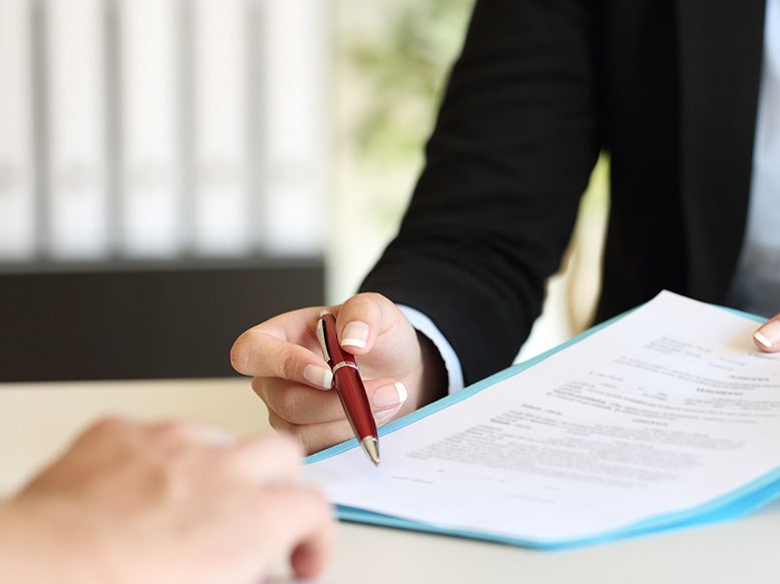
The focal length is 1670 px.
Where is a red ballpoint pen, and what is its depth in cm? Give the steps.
Location: (348, 386)
Edges: (322, 312), (377, 464)
Span in pixels = √((377 − 322)² + (464 − 312)²) = 162 px
Physical span ≈ 8.3 cm
Depth = focal length × physical span / span in pixels = 1670 × 8.3 / 162 = 85.6 cm
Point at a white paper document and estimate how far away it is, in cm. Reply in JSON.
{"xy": [639, 426], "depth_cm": 82.5}
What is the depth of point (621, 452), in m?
0.80
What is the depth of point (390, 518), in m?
0.75
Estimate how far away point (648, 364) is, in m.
0.89
